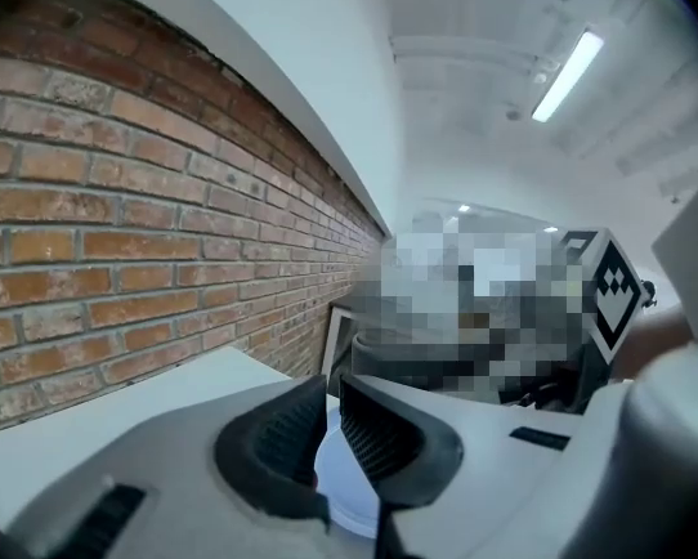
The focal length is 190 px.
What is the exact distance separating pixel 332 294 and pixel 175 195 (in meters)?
1.010

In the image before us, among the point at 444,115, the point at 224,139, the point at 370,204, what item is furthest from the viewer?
the point at 444,115

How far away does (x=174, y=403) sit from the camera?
239mm

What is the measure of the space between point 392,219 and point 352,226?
3.301 ft

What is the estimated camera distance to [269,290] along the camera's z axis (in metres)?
0.625

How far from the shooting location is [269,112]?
0.428 metres

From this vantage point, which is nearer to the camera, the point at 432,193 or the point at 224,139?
the point at 224,139

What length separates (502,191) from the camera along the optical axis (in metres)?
2.307

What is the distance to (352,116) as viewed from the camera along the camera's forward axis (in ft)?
2.049

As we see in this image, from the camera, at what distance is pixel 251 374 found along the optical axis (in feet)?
1.302

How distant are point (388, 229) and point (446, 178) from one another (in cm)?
135.0

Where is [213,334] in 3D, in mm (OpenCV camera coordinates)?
(-350, 143, 426)

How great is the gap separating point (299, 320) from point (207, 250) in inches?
22.14

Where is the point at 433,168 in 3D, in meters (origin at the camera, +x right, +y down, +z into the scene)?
(1.239, -1.602, 2.520)

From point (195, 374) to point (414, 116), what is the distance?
337.1 centimetres

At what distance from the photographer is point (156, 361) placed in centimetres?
27.8

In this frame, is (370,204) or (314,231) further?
(370,204)

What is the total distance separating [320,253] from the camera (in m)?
0.945

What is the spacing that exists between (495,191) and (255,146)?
316.1cm

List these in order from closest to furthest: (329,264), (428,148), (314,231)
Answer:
(314,231) → (329,264) → (428,148)

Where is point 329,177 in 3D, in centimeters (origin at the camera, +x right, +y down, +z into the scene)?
(-8.8, -48.5, 85.7)

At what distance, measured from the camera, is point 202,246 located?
36.2 centimetres

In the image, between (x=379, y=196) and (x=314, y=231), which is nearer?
(x=314, y=231)
